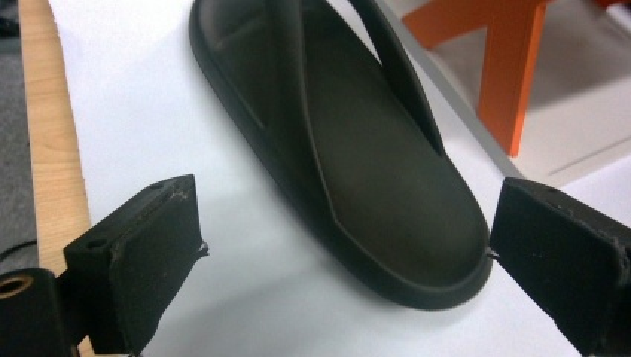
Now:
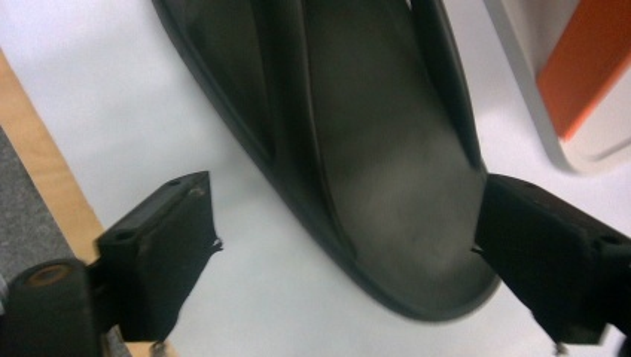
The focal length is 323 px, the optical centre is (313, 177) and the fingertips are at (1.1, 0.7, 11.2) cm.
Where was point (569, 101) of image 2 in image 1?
[504, 125]
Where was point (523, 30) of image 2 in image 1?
[460, 88]
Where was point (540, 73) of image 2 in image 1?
[478, 110]
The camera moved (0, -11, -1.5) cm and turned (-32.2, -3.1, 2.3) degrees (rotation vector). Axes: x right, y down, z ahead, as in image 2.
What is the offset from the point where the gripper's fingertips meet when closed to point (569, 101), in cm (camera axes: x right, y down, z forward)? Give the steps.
Match in image 1: (504, 125)
Lens distortion: small
Without the rotation = (504, 125) rotated by (32.2, 3.1, -2.3) degrees = (591, -129)
Parallax in y = -129 - 101 = -230 px
Pixels from centre = -129 - 177 = -306 px
Depth = (focal length * move down - pixels from centre * move ahead) / parallax = (323 * (-11) - (-306) * (-1.5)) / (-230) = (-3553 - 459) / (-230) = -4012 / (-230) = 17.4 cm
Right of the camera ~ 13.9 cm
Down from the camera ~ -4.2 cm
From the fingertips = (right, down, depth) - fingertips = (13.9, -4.2, 17.4) - (1.1, 0.7, 11.2) = (12.8, -4.9, 6.2) cm
Between the fingers? no
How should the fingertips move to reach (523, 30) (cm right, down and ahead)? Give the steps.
Match in image 1: (460, 88)
Lens distortion: small
Without the rotation = (460, 88) rotated by (32.2, 3.1, -2.3) degrees = (544, -198)
Parallax in y = -198 - 30 = -228 px
Pixels from centre = -198 - 177 = -375 px
Depth = (focal length * move down - pixels from centre * move ahead) / parallax = (323 * (-11) - (-375) * (-1.5)) / (-228) = (-3553 - 562.5) / (-228) = -4115.5 / (-228) = 18.1 cm
Right of the camera = (x - centre x) * depth / focal length = (523 - 313) * 18.1 / 323 = 11.8 cm
Down from the camera = (y - centre y) * depth / focal length = (30 - 177) * 18.1 / 323 = -8.2 cm
From the fingertips = (right, down, depth) - fingertips = (11.8, -8.2, 18.1) - (1.1, 0.7, 11.2) = (10.7, -8.9, 6.9) cm
Between the fingers? no
